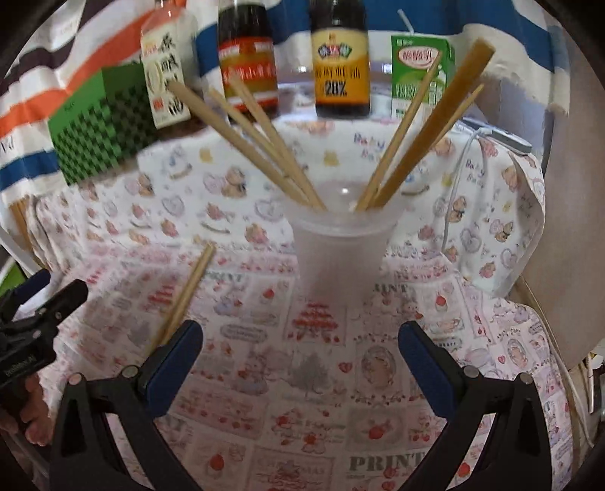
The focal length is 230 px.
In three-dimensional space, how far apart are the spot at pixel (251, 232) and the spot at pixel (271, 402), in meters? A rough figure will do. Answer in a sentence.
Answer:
In the real scene, the spot at pixel (251, 232) and the spot at pixel (271, 402) are separated by 0.20 m, point to point.
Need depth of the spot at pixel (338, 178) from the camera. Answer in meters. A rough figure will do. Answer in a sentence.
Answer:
The spot at pixel (338, 178) is at a depth of 0.22 m.
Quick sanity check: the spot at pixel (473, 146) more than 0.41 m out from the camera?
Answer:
No.
